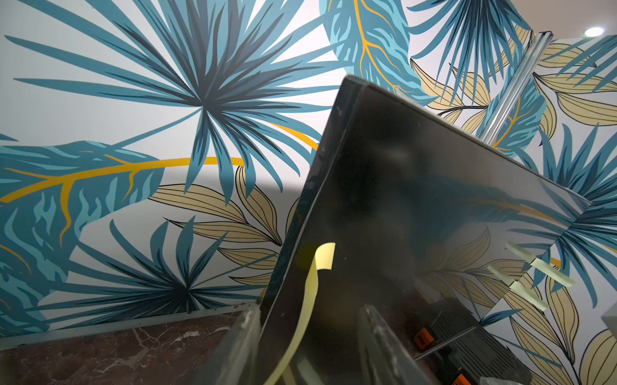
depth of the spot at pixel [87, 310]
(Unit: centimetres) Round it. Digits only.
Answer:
44
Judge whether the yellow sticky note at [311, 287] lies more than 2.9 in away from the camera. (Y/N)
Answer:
Y
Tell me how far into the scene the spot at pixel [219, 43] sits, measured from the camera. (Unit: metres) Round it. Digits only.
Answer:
0.36
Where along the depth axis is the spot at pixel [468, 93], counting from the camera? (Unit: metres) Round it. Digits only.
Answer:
0.68
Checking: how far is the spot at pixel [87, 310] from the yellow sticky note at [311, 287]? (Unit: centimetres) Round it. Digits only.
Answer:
59
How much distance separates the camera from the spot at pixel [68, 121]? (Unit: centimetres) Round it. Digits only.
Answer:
32
